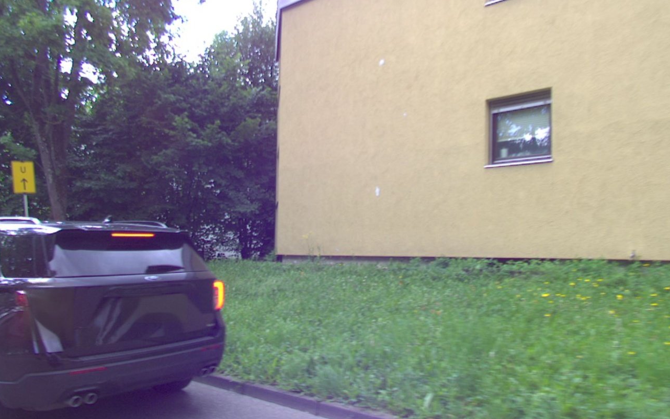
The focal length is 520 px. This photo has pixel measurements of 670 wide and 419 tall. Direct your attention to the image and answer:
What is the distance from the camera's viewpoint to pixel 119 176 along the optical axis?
1468cm

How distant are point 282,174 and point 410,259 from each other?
18.3 ft

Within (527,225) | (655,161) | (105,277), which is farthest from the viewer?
(527,225)

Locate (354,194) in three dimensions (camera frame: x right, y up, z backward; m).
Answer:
(0.38, 0.29, -10.59)

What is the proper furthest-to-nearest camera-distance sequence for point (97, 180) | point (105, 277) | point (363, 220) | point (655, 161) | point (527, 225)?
1. point (97, 180)
2. point (363, 220)
3. point (527, 225)
4. point (655, 161)
5. point (105, 277)

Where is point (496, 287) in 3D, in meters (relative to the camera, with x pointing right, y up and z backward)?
(2.15, -1.02, -7.04)

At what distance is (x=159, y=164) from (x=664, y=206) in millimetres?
10554

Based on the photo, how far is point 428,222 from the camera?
375 inches

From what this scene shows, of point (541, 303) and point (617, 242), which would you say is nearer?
point (541, 303)

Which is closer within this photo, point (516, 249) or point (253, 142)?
point (516, 249)

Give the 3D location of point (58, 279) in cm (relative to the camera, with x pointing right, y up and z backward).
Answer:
(-194, -47, -354)

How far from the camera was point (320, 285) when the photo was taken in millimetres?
7709

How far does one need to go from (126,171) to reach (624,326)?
40.1ft

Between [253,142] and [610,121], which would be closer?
[610,121]

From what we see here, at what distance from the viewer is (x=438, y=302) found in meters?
6.67

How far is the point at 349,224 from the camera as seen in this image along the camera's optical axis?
1065cm

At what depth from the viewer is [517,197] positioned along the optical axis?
8569 mm

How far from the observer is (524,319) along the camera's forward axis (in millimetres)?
5690

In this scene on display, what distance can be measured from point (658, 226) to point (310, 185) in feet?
21.2

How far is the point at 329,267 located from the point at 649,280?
17.0 feet

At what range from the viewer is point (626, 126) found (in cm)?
767

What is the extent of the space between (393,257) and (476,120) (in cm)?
287

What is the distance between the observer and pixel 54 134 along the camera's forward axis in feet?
43.1
